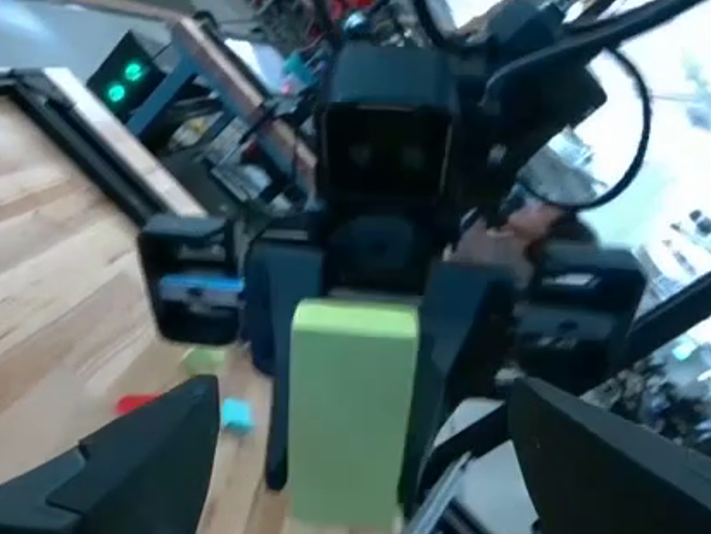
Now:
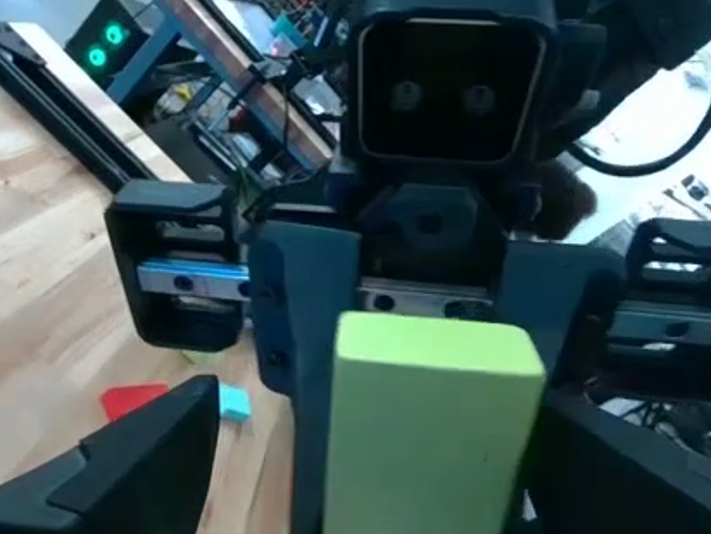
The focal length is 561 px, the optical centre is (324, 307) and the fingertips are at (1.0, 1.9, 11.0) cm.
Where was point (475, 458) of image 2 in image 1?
[388, 405]
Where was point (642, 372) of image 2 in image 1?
[553, 361]
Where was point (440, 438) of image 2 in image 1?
[364, 390]
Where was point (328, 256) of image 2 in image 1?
[302, 270]
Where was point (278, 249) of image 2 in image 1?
[265, 265]
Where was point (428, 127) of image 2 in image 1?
[377, 176]
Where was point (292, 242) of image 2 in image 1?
[275, 260]
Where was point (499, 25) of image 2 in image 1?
[414, 110]
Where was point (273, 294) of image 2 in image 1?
[261, 300]
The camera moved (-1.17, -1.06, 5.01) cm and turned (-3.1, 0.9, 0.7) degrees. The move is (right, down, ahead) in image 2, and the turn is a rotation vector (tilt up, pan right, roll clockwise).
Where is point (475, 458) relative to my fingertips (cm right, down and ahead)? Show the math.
Same point in image 1: (388, 405)
Lens distortion: small
With the camera's turn undone = (388, 405) rotated by (3.1, -0.9, -0.7) degrees = (380, 373)
Parallax in x = 380 - 475 = -95 px
Pixels from centre = 380 - 324 = 56 px
Depth = (focal length * move right - pixels from centre * move ahead) / parallax = (561 * (-1.17) - 56 * 5.01) / (-95) = (-656.37 - 280.56) / (-95) = -936.93 / (-95) = 9.9 cm
Right of the camera = (x - centre x) * depth / focal length = (475 - 324) * 9.9 / 561 = 2.7 cm
Down from the camera = (y - centre y) * depth / focal length = (458 - 307) * 9.9 / 561 = 2.7 cm
Offset = (right, down, depth) - fingertips = (2.7, 2.7, 9.9) - (1.0, 1.9, 11.0) = (1.7, 0.8, -1.1) cm
Between the fingers? yes
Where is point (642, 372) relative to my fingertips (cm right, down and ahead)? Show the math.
Same point in image 1: (553, 361)
Lens distortion: small
With the camera's turn undone = (553, 361) rotated by (3.1, -0.9, -0.7) degrees = (542, 328)
Parallax in x = 542 - 642 = -100 px
Pixels from centre = 542 - 324 = 218 px
Depth = (focal length * move right - pixels from centre * move ahead) / parallax = (561 * (-1.17) - 218 * 5.01) / (-100) = (-656.37 - 1092.18) / (-100) = -1748.55 / (-100) = 17.5 cm
Right of the camera = (x - centre x) * depth / focal length = (642 - 324) * 17.5 / 561 = 9.9 cm
Down from the camera = (y - centre y) * depth / focal length = (372 - 307) * 17.5 / 561 = 2.0 cm
Offset = (right, down, depth) - fingertips = (9.9, 2.0, 17.5) - (1.0, 1.9, 11.0) = (8.9, 0.1, 6.5) cm
Between the fingers? no
